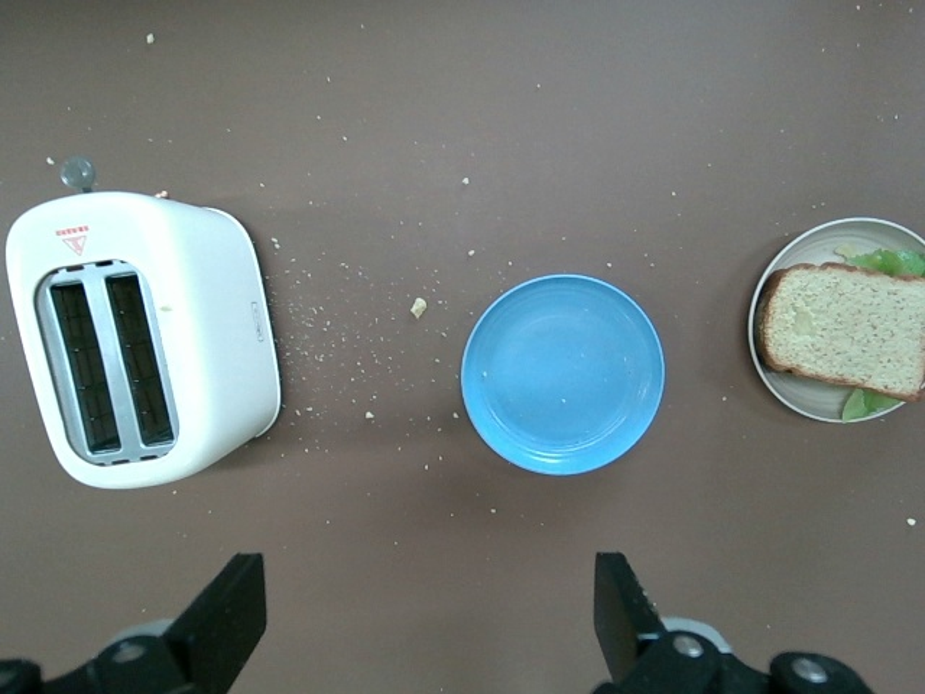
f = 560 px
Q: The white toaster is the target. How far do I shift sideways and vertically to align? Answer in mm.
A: 242 mm left, 80 mm up
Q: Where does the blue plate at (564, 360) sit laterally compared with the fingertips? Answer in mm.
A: 107 mm right
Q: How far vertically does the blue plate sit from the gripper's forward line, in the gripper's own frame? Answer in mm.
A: 20 mm up
